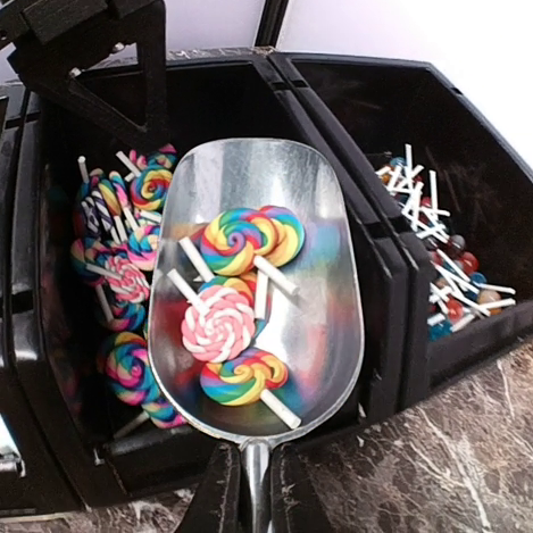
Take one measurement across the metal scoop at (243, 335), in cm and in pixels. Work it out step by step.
True size ≈ 5.6 cm
Edge pixels: (149, 335), (363, 335)
Apparent size = 363 - 149 = 214 px
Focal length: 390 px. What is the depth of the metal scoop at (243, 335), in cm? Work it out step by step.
Depth = focal length × true size / apparent size = 390 × 5.6 / 214 = 10.2 cm
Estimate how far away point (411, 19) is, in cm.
45.0
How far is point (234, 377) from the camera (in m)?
0.10
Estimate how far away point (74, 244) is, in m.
0.16
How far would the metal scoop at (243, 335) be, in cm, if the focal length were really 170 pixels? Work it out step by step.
Depth = focal length × true size / apparent size = 170 × 5.6 / 214 = 4.4 cm
